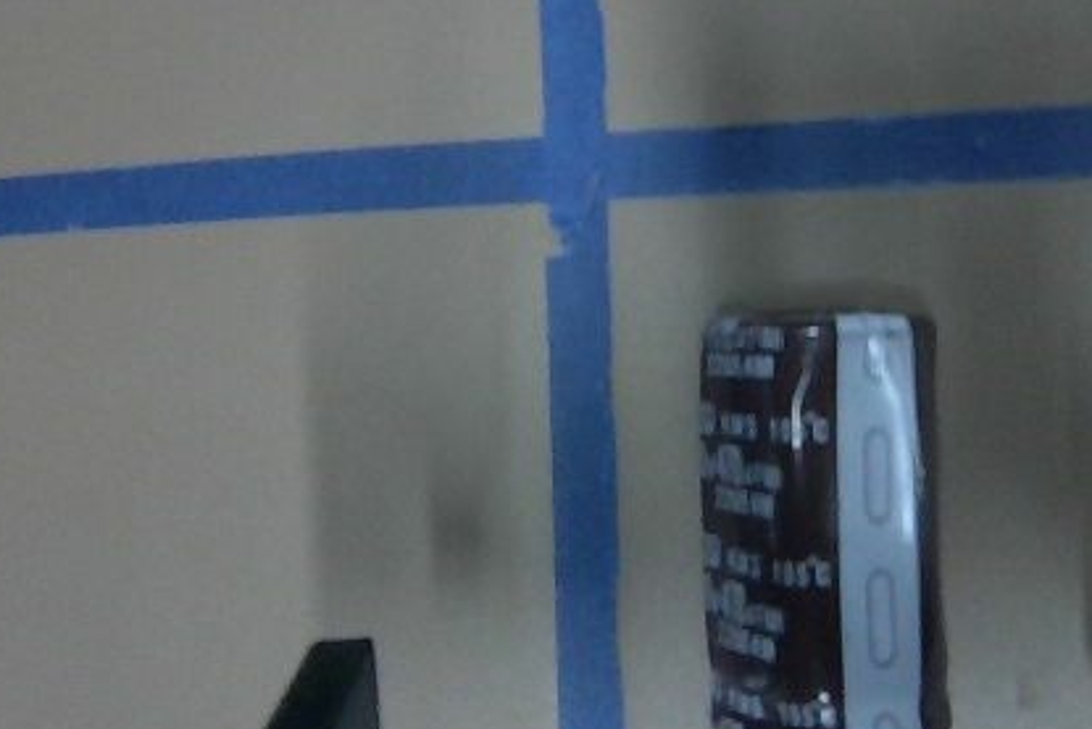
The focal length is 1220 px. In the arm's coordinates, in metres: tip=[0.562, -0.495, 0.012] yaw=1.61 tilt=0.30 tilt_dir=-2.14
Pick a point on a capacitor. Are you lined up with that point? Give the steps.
Capacitor: pixel (824, 535)
Going straight down, the gripper lands at: (738, 662)
Error right in the picture ≈ 0.014 m
Error up in the picture ≈ 0.021 m
Picture right, in the arm's axes = (cos(yaw), sin(yaw)) = (cos(1.61), sin(1.61)) = (-0.039, 0.999)
Picture up, in the arm's axes = (-sin(yaw), cos(yaw)) = (-0.999, -0.039)
Move = error right × picture right + error up × picture up = 0.014 × (-0.039, 0.999) + 0.021 × (-0.999, -0.039) = (-0.022, 0.013) m
New position = tip + move = (0.562, -0.495) + (-0.022, 0.013) = (0.540, -0.482) m
Length of the move = √((-0.022)² + 0.013²) = 0.026 m
Lined up (within 0.02 m)? 0.026 ≥ 0.02, so no
